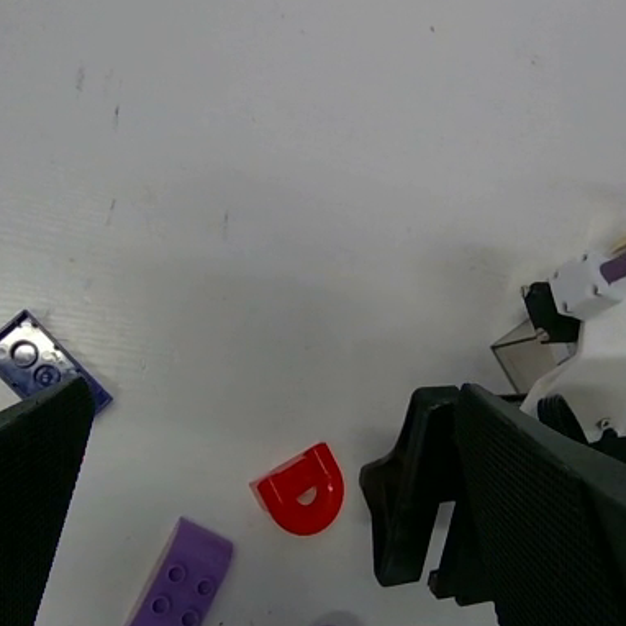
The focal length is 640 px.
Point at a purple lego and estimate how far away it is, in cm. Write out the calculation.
Location: (190, 571)
Opposite edges: (153, 575), (211, 606)
Span in the image = √((211 − 153)² + (606 − 575)²) = 66 px
Real span ≈ 3.3 cm
Distance from the camera = focal length × real span / span in the image = 640 × 3.3 / 66 = 32.0 cm
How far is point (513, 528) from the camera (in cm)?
11.0
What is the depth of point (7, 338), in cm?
32.1
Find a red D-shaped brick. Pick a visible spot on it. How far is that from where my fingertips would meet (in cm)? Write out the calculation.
Where the fingertips would meet: at (270, 393), depth ≈ 14.9 cm
Red D-shaped brick: at (315, 472), depth ≈ 34.6 cm
Forward = object depth − fingertip depth = 34.6 − 14.9 = 19.7 cm
Right of the fingertips ≈ 1.7 cm
Down from the fingertips ≈ 6.6 cm
Distance = √(forward² + right² + down²) = √(19.7² + 1.7² + 6.6²) = 20.8 cm
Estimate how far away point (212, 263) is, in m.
0.361
